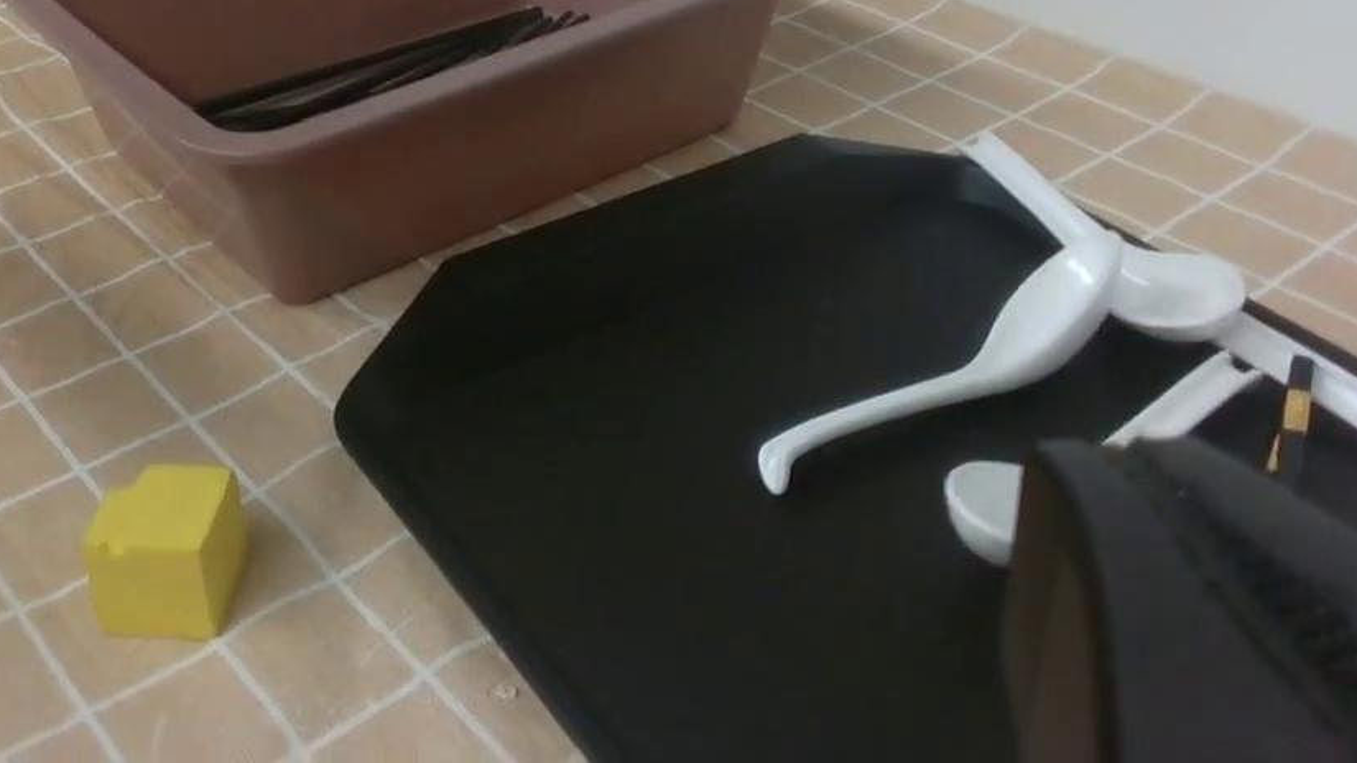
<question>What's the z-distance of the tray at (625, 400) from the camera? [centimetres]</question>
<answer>52.4 centimetres</answer>
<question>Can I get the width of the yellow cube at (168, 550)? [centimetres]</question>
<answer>4.9 centimetres</answer>
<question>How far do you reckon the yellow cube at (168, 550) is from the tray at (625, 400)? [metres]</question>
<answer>0.170 metres</answer>
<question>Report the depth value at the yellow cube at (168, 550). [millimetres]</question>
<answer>428 millimetres</answer>
